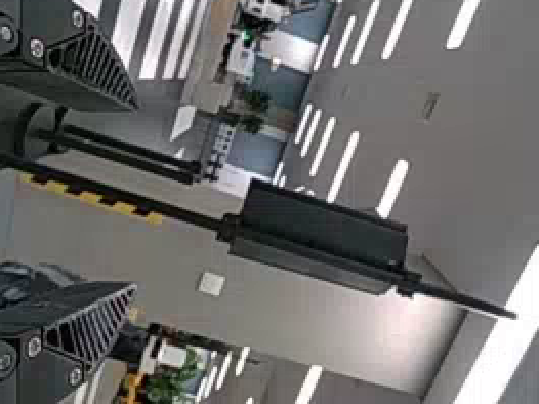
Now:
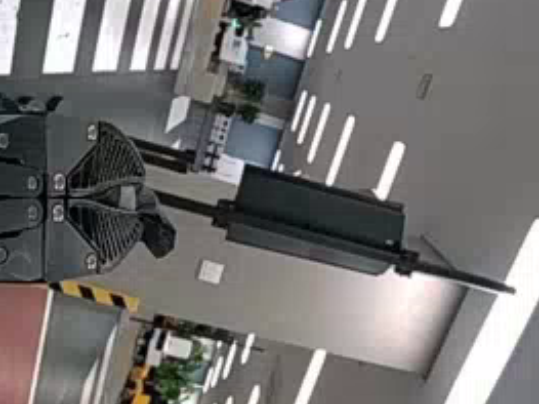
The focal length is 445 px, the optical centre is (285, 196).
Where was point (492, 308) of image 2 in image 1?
[492, 333]
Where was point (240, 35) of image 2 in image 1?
[248, 47]
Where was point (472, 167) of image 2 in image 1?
[475, 189]
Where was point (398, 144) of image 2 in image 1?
[402, 162]
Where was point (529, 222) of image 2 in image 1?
[531, 247]
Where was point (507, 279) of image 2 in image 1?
[507, 304]
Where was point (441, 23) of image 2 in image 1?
[449, 44]
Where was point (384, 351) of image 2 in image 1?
[381, 371]
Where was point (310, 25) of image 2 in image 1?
[318, 40]
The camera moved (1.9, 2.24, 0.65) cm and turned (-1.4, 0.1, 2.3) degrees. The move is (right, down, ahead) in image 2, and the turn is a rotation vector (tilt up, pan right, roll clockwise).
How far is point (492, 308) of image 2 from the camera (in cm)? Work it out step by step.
Match in image 1: (492, 333)
Lens distortion: small
Corrected for the turn = (492, 333) rotated by (1.4, -0.1, -2.3) degrees = (495, 313)
Disparity in y = 313 - 308 = 5 px, too small to triangulate
Estimated depth ≈ 237.3 cm
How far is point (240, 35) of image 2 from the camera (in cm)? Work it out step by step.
Match in image 1: (248, 47)
Lens distortion: small
Corrected for the turn = (248, 47) rotated by (1.4, -0.1, -2.3) degrees = (241, 36)
Disparity in x = 241 - 240 = 1 px, too small to triangulate
Estimated depth ≈ 871.1 cm
